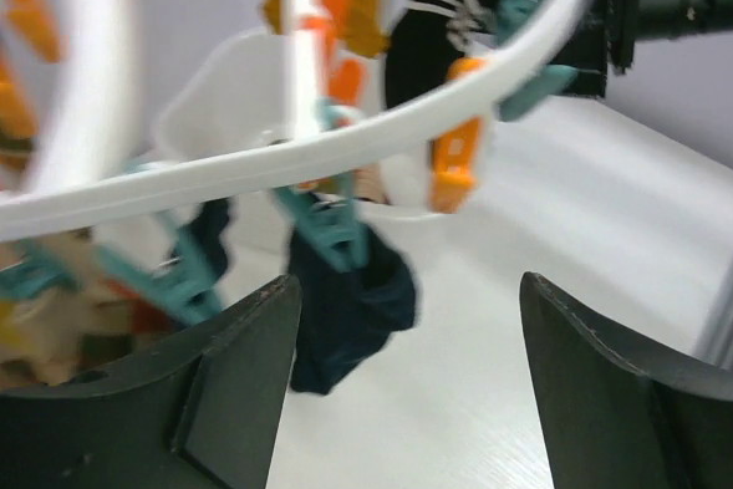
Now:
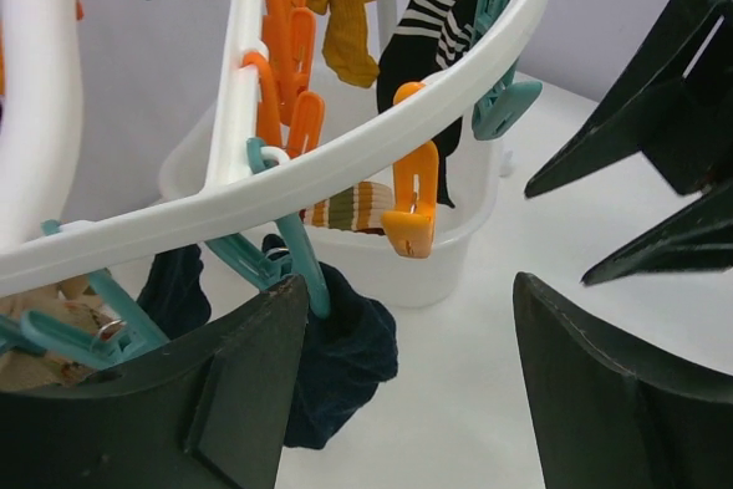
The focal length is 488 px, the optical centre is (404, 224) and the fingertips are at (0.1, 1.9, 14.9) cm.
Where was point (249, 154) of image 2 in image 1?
[325, 109]
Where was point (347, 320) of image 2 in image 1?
[382, 272]
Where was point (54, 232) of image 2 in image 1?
[134, 171]
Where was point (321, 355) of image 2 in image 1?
[354, 302]
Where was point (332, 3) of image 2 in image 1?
out of view
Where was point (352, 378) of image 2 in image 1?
[373, 327]
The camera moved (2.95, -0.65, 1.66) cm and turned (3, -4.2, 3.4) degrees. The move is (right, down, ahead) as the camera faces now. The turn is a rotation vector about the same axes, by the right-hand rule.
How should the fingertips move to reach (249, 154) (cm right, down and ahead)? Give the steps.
Match in image 1: (325, 109)
Lens distortion: small
With the camera's turn undone = (325, 109) rotated by (-3, 4.2, -3.4) degrees = (356, 140)
Parallax in x = 356 - 249 = 107 px
Pixels from centre = 356 - 404 = -48 px
Depth = (focal length * move right - pixels from centre * move ahead) / parallax = (488 * 2.95 - (-48) * 1.66) / 107 = (1439.6 - (-79.68)) / 107 = 1519.28 / 107 = 14.2 cm
Right of the camera = (x - centre x) * depth / focal length = (249 - 404) * 14.2 / 488 = -4.5 cm
Down from the camera = (y - centre y) * depth / focal length = (154 - 224) * 14.2 / 488 = -2.0 cm
From the fingertips = (right, down, depth) - fingertips = (-4.5, -2.0, 14.2) - (0.1, 1.9, 14.9) = (-4.6, -3.9, -0.7) cm
Between the fingers? no
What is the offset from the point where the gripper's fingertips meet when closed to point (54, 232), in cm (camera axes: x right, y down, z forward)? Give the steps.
Match in image 1: (134, 171)
Lens distortion: small
With the camera's turn undone = (134, 171) rotated by (-3, 4.2, -3.4) degrees = (178, 213)
Parallax in x = 178 - 54 = 124 px
Pixels from centre = 178 - 404 = -226 px
Depth = (focal length * move right - pixels from centre * move ahead) / parallax = (488 * 2.95 - (-226) * 1.66) / 124 = (1439.6 - (-375.16)) / 124 = 1814.76 / 124 = 14.6 cm
Right of the camera ~ -10.6 cm
Down from the camera ~ 0.2 cm
From the fingertips = (right, down, depth) - fingertips = (-10.6, 0.2, 14.6) - (0.1, 1.9, 14.9) = (-10.7, -1.7, -0.3) cm
Between the fingers? no
